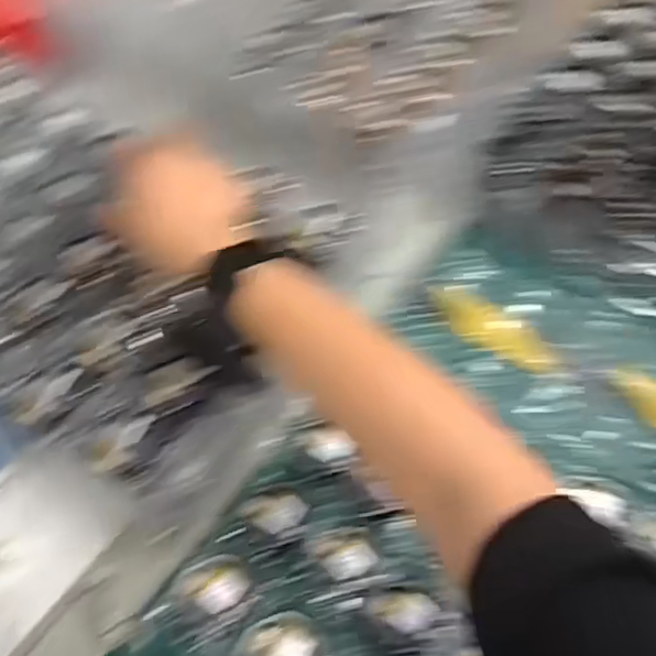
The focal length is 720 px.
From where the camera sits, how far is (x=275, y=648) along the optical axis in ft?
1.425

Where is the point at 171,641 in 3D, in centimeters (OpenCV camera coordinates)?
(-10.1, 20.2, 43.9)

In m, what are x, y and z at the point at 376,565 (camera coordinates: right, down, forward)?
(0.032, 0.160, 0.476)

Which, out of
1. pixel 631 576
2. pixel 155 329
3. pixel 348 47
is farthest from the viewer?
pixel 348 47

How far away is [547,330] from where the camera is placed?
24.51 inches

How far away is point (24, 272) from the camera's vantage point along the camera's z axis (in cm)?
55.0

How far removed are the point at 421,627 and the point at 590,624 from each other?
20.6cm

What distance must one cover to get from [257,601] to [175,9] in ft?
1.908

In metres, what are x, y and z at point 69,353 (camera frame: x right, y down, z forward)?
(-0.185, 0.019, 0.496)

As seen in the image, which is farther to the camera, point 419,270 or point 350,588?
point 419,270

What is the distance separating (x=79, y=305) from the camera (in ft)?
1.727

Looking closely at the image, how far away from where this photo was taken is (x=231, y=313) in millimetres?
418

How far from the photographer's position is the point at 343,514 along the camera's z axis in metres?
0.494

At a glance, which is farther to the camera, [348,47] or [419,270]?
[348,47]

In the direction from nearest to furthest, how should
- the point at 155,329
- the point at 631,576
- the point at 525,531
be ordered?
the point at 631,576
the point at 525,531
the point at 155,329

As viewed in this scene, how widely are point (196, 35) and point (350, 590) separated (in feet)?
1.822

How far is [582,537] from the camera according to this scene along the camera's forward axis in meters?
0.281

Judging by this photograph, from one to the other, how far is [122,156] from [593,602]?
0.456m

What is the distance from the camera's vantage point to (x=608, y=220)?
631 millimetres

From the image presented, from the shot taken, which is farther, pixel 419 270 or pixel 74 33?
pixel 74 33

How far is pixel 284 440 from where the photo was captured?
0.499 meters

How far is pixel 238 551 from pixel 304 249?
0.229m

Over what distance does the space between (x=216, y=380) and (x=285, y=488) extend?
0.303ft
